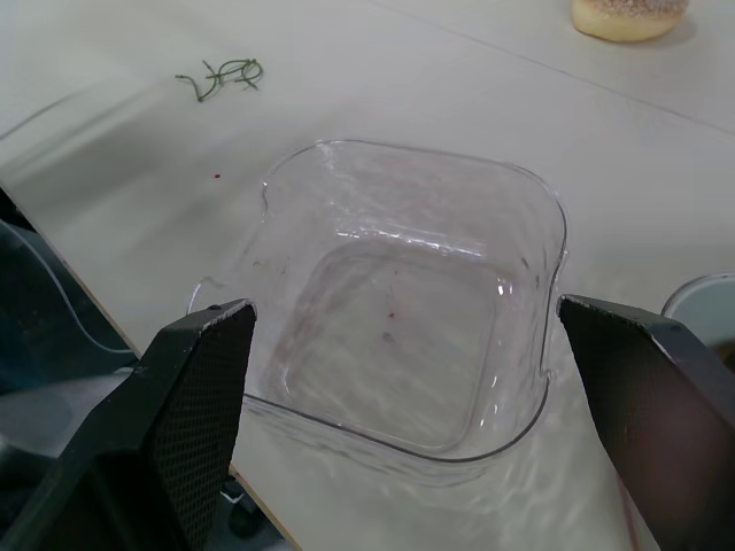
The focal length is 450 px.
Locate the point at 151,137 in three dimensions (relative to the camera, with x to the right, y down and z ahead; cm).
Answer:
(-18.2, -11.6, 38.5)

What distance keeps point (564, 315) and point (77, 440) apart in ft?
0.306

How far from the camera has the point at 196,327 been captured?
7.6 cm

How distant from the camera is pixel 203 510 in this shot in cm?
6.9

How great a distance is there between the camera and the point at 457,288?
0.889 ft

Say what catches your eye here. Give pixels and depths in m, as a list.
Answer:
- stems (221, 78): 0.424 m

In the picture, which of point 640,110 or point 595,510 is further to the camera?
point 640,110

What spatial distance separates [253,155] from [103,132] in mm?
148

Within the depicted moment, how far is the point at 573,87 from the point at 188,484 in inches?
16.01

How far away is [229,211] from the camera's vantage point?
326 mm

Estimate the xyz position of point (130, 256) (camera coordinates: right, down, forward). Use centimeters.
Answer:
(-16.3, -1.2, 31.3)

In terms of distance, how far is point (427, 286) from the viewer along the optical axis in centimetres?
27.4

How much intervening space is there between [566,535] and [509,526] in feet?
0.080

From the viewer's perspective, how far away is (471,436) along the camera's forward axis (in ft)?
0.738

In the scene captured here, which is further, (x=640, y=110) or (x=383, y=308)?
(x=640, y=110)

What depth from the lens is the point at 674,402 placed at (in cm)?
6.5

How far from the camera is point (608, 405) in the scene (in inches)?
3.24

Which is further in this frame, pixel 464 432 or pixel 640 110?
pixel 640 110
